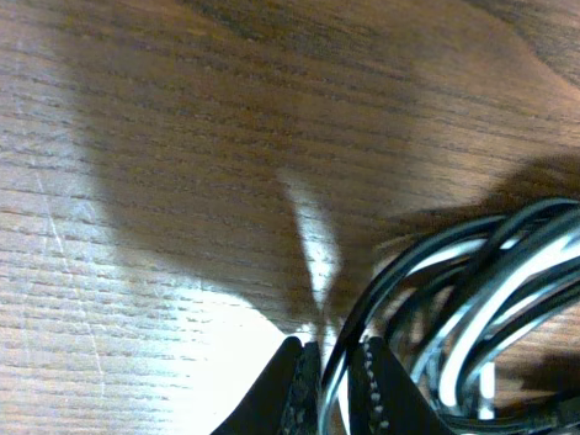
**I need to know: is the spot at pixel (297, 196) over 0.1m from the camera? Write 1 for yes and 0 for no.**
0

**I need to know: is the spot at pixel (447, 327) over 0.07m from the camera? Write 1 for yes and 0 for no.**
1

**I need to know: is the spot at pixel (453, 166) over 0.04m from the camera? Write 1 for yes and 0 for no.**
1

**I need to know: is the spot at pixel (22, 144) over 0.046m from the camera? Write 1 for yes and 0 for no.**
1

